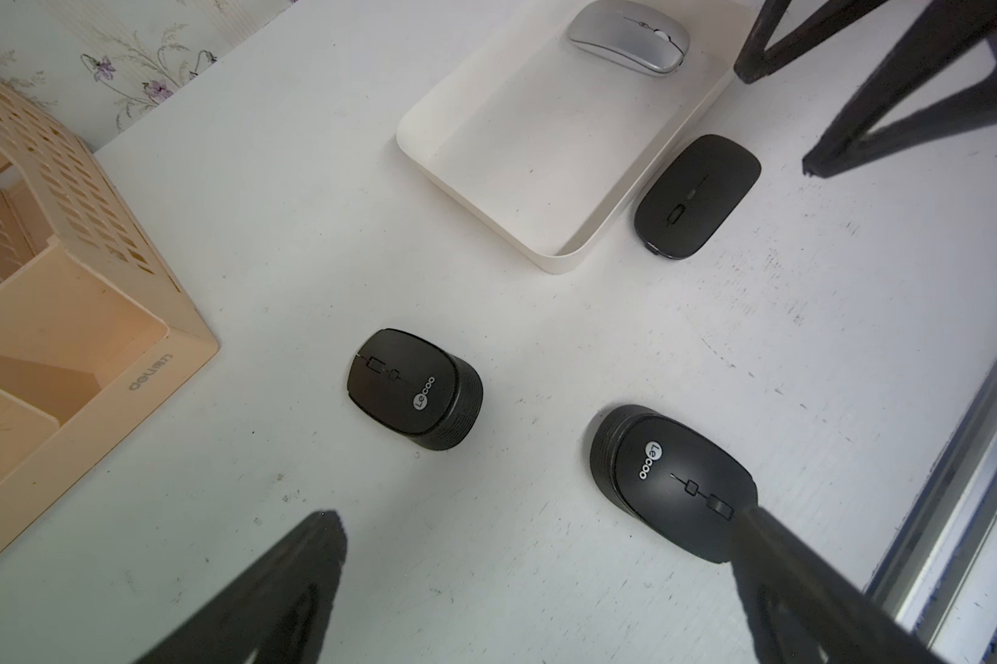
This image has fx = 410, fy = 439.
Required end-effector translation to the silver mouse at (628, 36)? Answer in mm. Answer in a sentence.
I can touch the silver mouse at (628, 36) with my fingertips by moving 82 mm to the right, 118 mm up and 371 mm forward.
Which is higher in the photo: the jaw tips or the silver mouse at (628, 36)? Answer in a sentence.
In the photo, the silver mouse at (628, 36) appears higher than the jaw tips.
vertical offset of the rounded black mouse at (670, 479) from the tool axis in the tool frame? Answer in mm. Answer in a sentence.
The up/down offset of the rounded black mouse at (670, 479) from the tool axis, in the end effector's frame, is 103 mm down.
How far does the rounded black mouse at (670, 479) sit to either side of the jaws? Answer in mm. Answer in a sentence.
For the fingers to line up with the rounded black mouse at (670, 479), the hand should shift 74 mm to the right.
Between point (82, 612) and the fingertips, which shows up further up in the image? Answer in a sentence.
In the image, the fingertips appear further up.
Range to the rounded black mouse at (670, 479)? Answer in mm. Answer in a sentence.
The range from the camera to the rounded black mouse at (670, 479) is 232 mm.
